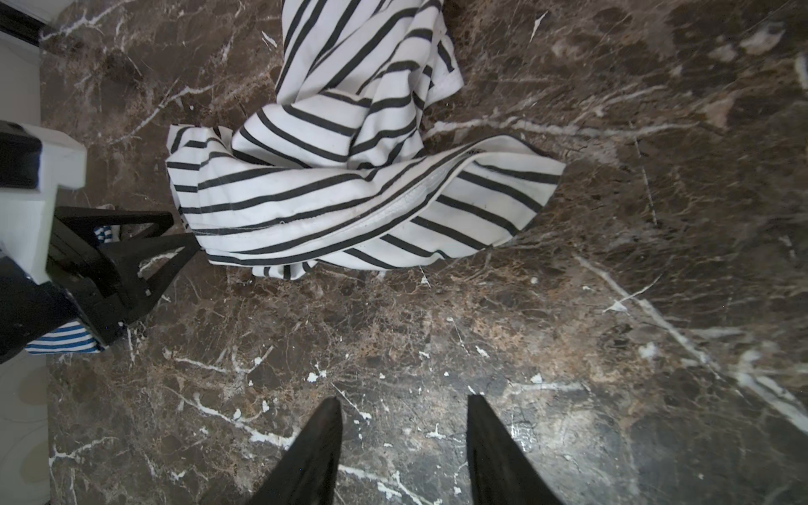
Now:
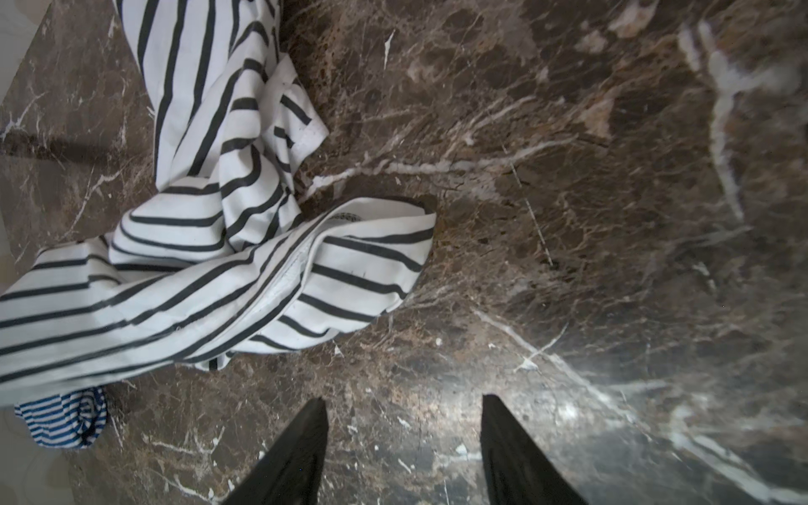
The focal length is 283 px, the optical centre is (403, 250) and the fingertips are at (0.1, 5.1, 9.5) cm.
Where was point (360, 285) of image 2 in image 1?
[480, 215]
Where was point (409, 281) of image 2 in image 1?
[526, 219]
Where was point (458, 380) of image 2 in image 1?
[546, 316]
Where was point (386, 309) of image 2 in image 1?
[493, 243]
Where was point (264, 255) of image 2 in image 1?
[388, 174]
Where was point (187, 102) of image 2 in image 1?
[326, 30]
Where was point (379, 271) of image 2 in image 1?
[501, 206]
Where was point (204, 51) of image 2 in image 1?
out of view
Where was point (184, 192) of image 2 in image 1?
[341, 99]
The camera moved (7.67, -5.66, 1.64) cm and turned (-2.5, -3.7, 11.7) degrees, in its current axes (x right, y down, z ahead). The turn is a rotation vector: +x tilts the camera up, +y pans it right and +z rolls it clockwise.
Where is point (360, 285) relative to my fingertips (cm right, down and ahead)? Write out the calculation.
Same point in image 1: (480, 215)
Lens distortion: small
Without the rotation = (480, 215) rotated by (2.5, 3.7, -11.7) degrees = (490, 184)
Shift in x = 490 − 360 = 130 px
Pixels from centre = 490 − 403 = 87 px
Depth = (focal length × move right − pixels from centre × move ahead) ÷ shift = (283 × 7.67 − 87 × 1.64) ÷ 130 = (2170.61 − 142.68) ÷ 130 = 2027.93 ÷ 130 = 15.6 cm
Right of the camera = (x − centre x) × depth ÷ focal length = (360 − 403) × 15.6 ÷ 283 = -2.4 cm
Down from the camera = (y − centre y) × depth ÷ focal length = (285 − 250) × 15.6 ÷ 283 = 1.9 cm
From the fingertips = (right, down, depth) − fingertips = (-2.4, 1.9, 15.6) − (0.1, 5.1, 9.5) = (-2.5, -3.2, 6.1) cm
Would the fingertips close on that exact spot? no
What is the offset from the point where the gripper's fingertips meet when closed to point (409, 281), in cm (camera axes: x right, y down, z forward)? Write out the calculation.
Same point in image 1: (526, 219)
Lens distortion: small
Without the rotation = (526, 219) rotated by (2.5, 3.7, -11.7) degrees = (539, 178)
Shift in x = 539 − 409 = 130 px
Pixels from centre = 539 − 403 = 136 px
Depth = (focal length × move right − pixels from centre × move ahead) ÷ shift = (283 × 7.67 − 136 × 1.64) ÷ 130 = (2170.61 − 223.04) ÷ 130 = 1947.57 ÷ 130 = 15.0 cm
Right of the camera ≈ 0.4 cm
Down from the camera ≈ 1.5 cm
From the fingertips = (right, down, depth) − fingertips = (0.4, 1.5, 15.0) − (0.1, 5.1, 9.5) = (0.3, -3.6, 5.5) cm
Would the fingertips close on that exact spot? no
